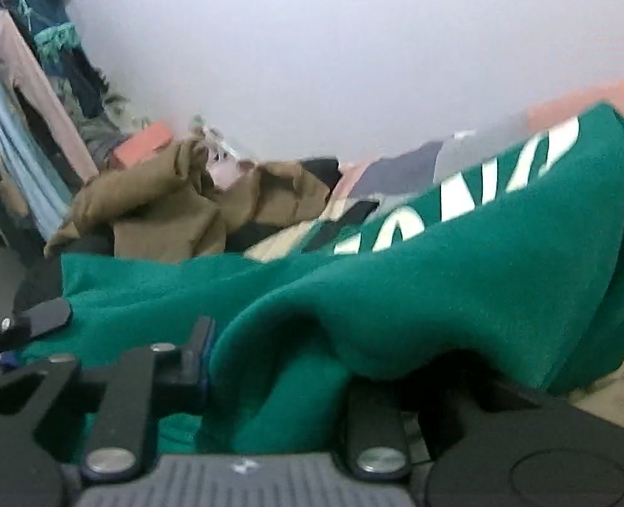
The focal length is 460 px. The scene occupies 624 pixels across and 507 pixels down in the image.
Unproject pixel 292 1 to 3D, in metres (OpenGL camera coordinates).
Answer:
(-0.052, 0.974, -1.617)

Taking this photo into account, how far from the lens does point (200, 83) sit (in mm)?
1998

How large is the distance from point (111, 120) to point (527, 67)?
1.856 meters

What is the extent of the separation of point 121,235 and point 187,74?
1554 mm

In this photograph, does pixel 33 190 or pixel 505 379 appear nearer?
pixel 505 379

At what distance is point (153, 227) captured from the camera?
68.0 cm

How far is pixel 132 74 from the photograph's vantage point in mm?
2117

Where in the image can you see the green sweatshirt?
(458,268)

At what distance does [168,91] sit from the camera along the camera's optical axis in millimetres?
2091

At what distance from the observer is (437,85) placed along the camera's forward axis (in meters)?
1.608

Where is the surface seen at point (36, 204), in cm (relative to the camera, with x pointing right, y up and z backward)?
(-103.8, 17.4, -153.0)

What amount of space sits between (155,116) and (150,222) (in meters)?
1.735

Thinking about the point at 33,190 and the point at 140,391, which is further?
the point at 33,190

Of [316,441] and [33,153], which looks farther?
[33,153]

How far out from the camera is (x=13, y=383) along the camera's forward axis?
0.073m

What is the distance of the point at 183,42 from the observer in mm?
1903

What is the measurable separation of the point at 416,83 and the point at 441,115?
0.154 m

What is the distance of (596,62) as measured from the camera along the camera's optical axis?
1.298 m
